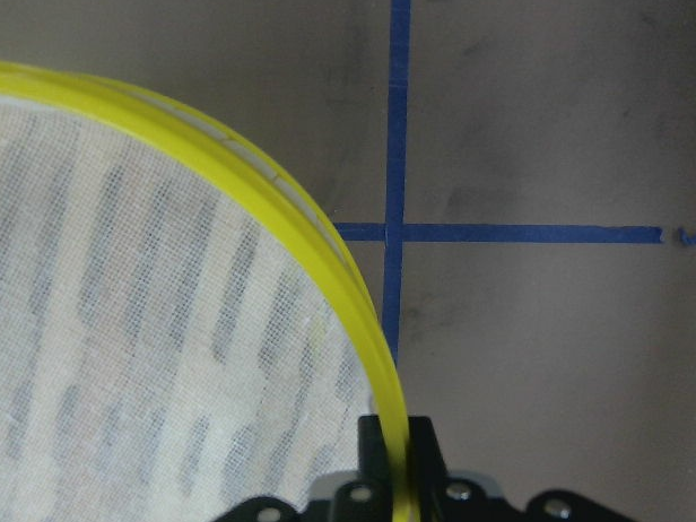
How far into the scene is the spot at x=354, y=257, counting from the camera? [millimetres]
About 288 mm.
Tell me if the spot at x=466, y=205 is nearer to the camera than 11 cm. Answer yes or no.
No.
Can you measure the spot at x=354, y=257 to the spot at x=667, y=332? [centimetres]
About 19.4 cm.
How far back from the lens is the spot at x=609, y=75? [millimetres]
About 272 mm.
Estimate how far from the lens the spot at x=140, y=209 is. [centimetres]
About 15.3 cm.
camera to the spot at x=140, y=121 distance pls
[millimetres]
About 116 mm.
